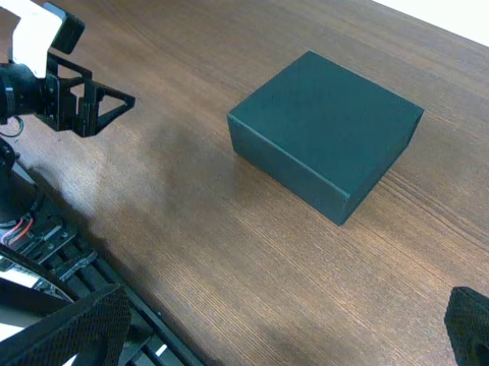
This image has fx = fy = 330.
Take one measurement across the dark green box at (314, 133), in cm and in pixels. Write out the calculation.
Physical span ~ 19.3 cm
Edge pixels: (280, 182), (356, 75)
Apparent span = sqrt((356 - 280)**2 + (182 - 75)**2) = 131 px
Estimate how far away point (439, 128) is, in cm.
54.3
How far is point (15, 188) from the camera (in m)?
0.399
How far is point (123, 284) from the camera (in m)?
0.403
